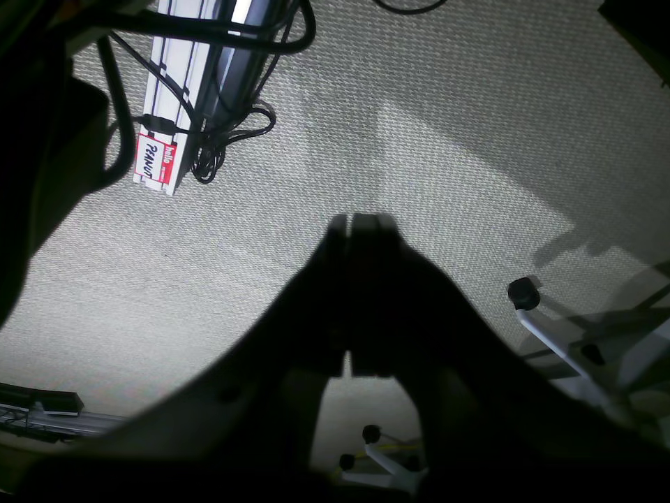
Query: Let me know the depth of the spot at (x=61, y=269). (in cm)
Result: 82.8
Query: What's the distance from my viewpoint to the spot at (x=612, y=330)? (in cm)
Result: 90.1
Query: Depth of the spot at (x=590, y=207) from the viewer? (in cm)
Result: 65.7
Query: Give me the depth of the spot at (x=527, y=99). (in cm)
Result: 53.8
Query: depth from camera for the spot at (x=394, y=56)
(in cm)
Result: 51.2
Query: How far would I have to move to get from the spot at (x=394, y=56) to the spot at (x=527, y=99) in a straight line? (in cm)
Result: 20.6
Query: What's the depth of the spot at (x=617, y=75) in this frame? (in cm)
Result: 50.6
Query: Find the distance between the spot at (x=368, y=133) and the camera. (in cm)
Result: 59.0
